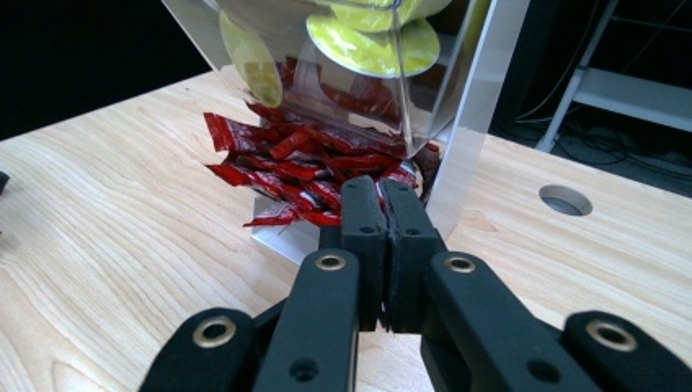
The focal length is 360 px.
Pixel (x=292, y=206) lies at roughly 19.7 cm from the camera.
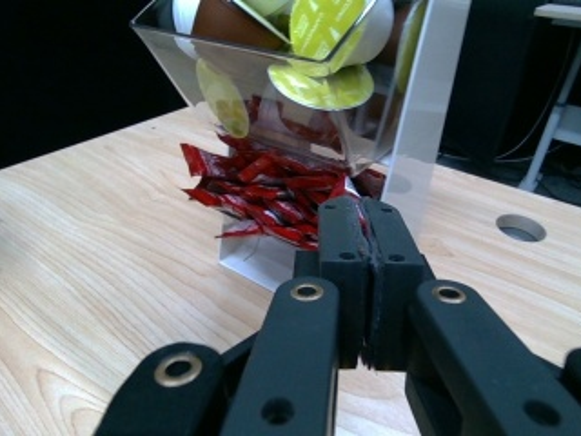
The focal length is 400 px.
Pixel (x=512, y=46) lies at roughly 132.4 cm from the camera.
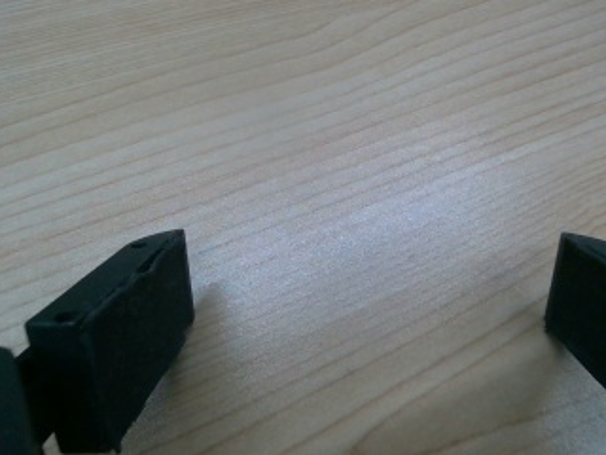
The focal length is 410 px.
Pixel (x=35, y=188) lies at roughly 12.5 cm from the camera.
